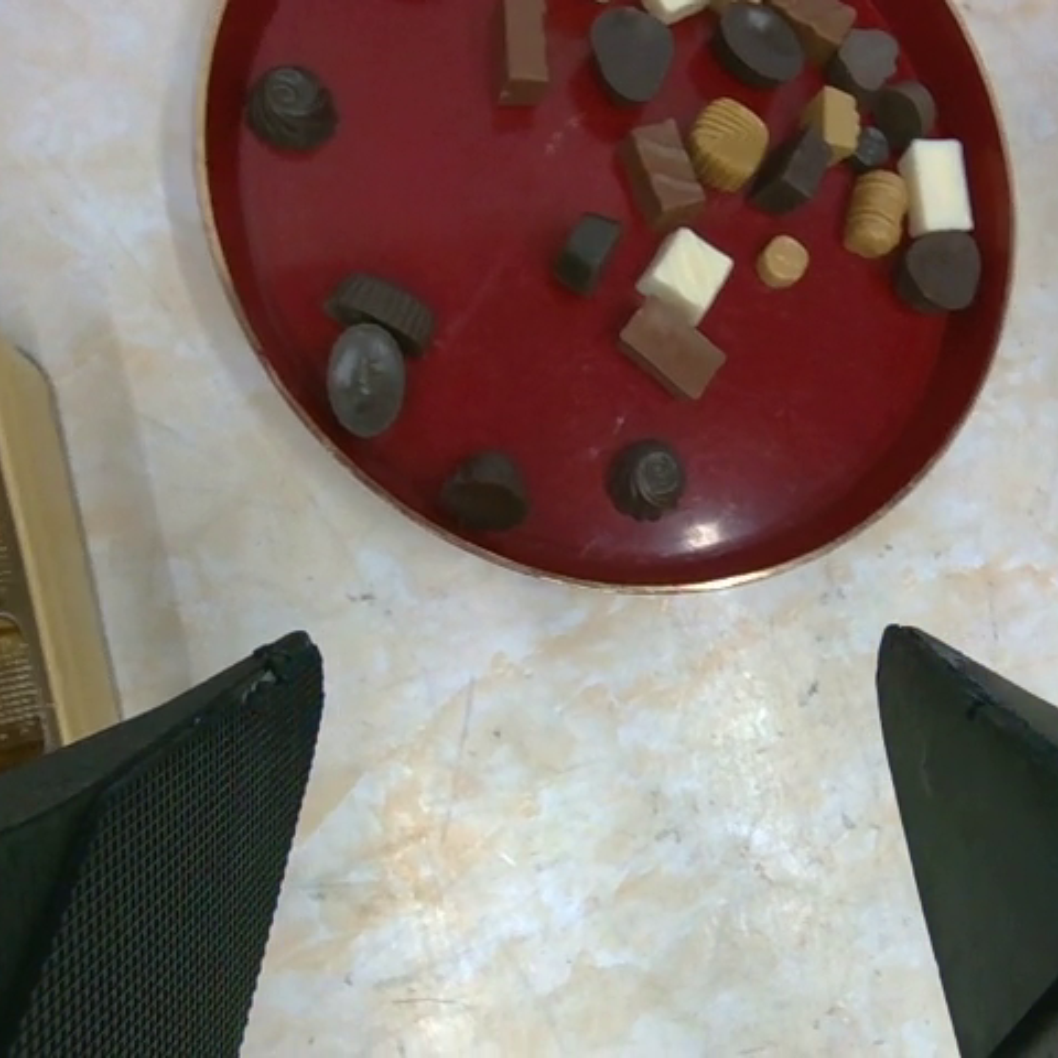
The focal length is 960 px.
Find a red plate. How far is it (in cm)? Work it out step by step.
Position in the image: (437, 199)
Edge pixels: (608, 98), (608, 585)
Size in the image = 585 - 98 = 487 px
True size ≈ 18.4 cm
Depth = focal length * true size / size in the image = 960 * 18.4 / 487 = 36.3 cm
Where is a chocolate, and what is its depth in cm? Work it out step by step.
Position in the image: (289, 100)
Edge pixels: (247, 109), (333, 109)
Size in the image = 333 - 247 = 86 px
True size ≈ 2.8 cm
Depth = focal length * true size / size in the image = 960 * 2.8 / 86 = 31.3 cm
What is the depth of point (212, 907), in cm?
10.6
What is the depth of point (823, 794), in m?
0.36
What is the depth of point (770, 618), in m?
0.36
